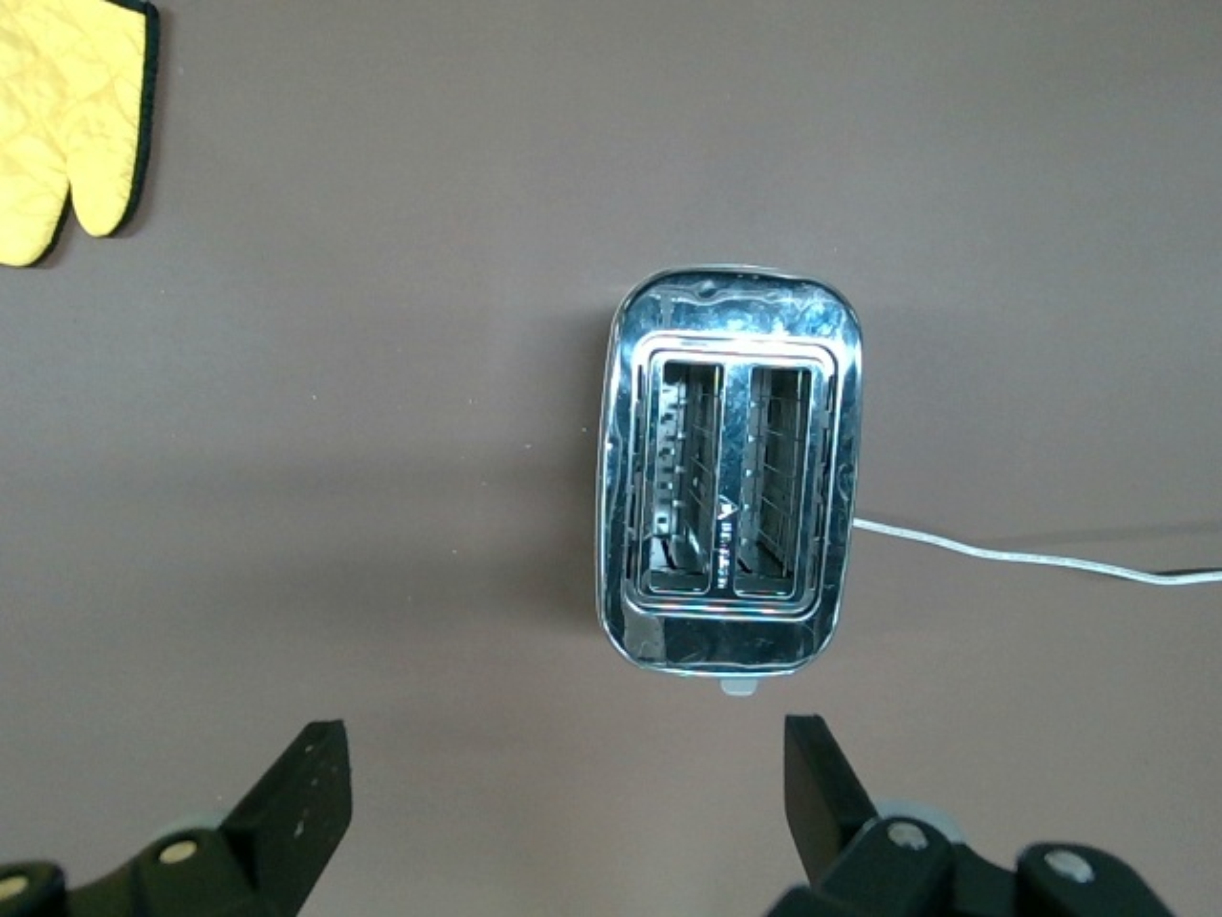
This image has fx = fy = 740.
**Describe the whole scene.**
A shiny metal two-slot toaster sits on a plain grey-brown surface, with a pale cord running off to the right. Part of a yellow oven mitt with dark trim is visible in the top left corner. Two black gripper fingers reach in from the bottom edge.

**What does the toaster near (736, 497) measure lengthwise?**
24.9cm

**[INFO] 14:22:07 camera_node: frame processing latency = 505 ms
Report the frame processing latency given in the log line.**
The frame processing latency is 505 ms.

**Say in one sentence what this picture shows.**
The picture shows a silver toaster and part of a yellow oven mitt on a plain surface, with an open black gripper at the bottom.

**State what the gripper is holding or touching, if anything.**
The gripper is open and isn't holding anything.

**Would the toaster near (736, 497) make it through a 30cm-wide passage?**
yes

